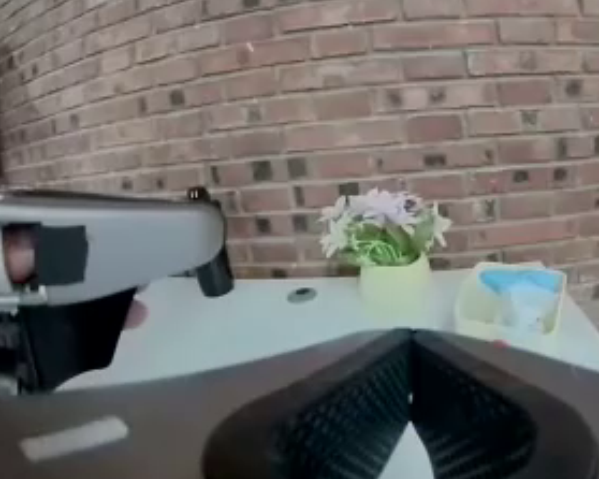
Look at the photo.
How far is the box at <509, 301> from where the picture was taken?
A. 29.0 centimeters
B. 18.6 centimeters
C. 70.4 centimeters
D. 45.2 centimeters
A
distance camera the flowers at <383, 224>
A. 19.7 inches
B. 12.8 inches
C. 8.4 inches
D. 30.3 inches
A
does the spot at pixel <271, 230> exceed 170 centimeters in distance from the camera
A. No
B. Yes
A
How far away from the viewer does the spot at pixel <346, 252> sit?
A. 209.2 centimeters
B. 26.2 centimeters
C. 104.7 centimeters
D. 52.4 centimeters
D
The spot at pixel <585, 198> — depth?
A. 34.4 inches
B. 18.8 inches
B
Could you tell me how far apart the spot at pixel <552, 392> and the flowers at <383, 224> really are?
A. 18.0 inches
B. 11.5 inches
A
